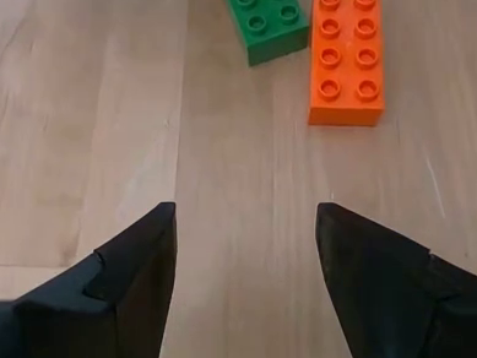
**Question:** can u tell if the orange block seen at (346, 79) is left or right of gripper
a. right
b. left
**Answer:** a.

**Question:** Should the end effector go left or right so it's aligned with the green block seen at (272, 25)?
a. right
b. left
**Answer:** a.

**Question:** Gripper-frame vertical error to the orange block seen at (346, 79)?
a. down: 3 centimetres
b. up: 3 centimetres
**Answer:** b.

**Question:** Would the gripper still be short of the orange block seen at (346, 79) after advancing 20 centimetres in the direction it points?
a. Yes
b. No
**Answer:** b.

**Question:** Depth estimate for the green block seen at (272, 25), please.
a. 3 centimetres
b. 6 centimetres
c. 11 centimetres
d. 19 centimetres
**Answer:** d.

